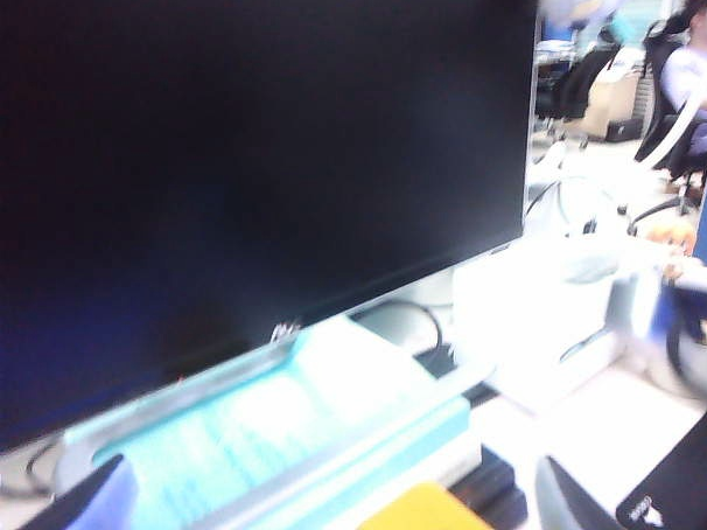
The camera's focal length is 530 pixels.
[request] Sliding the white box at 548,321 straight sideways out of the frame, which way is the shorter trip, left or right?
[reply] right
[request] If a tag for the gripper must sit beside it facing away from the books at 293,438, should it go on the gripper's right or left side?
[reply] right
